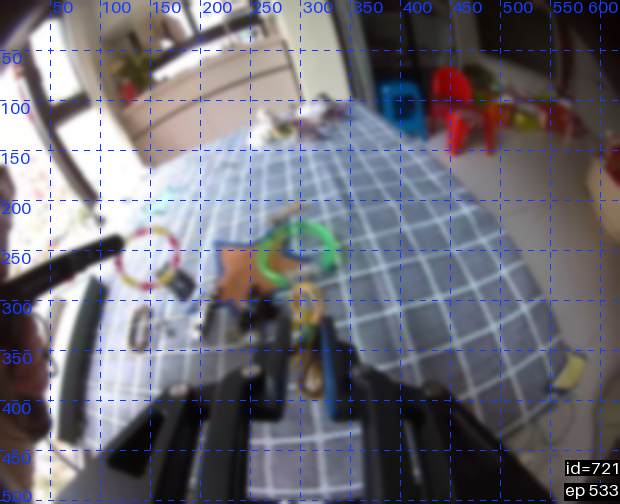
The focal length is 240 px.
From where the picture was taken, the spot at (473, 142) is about 1.240m away.
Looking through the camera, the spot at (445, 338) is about 0.155m away.
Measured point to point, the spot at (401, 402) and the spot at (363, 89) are 1.501m apart.
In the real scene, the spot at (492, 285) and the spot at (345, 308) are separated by 0.141m, point to point.
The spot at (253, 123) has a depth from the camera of 1.283m.
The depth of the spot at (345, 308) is 0.194m.
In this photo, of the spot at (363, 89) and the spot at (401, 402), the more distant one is the spot at (363, 89).
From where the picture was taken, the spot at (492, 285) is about 0.165m away.
